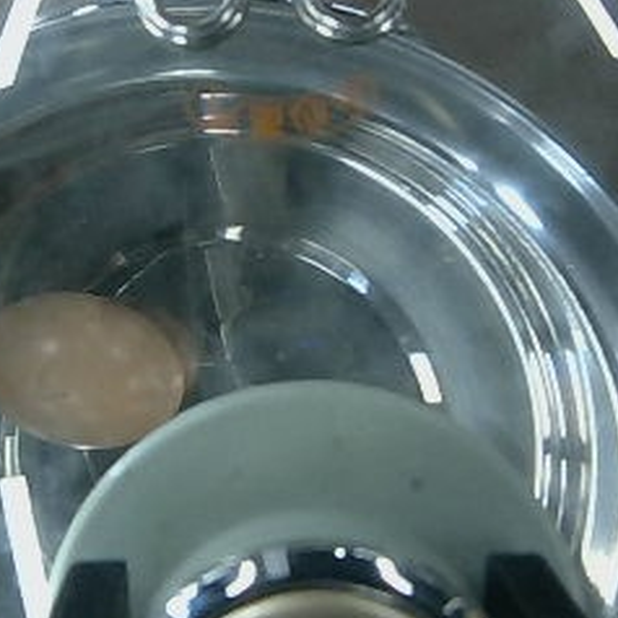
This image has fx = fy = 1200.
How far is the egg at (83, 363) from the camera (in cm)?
31.2
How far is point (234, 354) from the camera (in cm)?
30.4
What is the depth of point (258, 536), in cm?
14.5
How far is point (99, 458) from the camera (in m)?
0.278
